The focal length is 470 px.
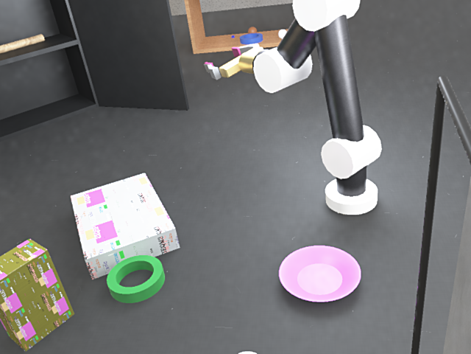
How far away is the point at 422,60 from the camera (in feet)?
5.976

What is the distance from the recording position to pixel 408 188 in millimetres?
1101

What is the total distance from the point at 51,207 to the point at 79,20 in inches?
30.18

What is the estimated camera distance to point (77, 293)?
36.86 inches

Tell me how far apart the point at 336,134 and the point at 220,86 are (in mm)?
956

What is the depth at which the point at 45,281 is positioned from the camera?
82.1 cm

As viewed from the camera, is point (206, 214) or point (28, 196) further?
point (28, 196)

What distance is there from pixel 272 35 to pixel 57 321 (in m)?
1.848

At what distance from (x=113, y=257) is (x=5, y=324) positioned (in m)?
0.227

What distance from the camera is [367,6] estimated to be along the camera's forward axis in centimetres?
270.4

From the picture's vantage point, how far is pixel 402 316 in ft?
2.577

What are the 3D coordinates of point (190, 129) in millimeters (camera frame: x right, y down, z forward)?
(-146, -156, 1544)

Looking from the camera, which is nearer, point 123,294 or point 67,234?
point 123,294

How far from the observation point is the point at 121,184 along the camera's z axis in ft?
3.871

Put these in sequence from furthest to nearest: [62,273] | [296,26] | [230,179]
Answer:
[230,179] → [62,273] → [296,26]

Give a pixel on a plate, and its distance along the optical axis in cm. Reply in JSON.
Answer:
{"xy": [319, 273], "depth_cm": 89.1}

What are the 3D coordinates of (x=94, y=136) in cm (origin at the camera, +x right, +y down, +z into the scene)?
(-47.9, -13.9, 159.8)

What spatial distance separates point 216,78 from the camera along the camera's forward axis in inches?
45.78
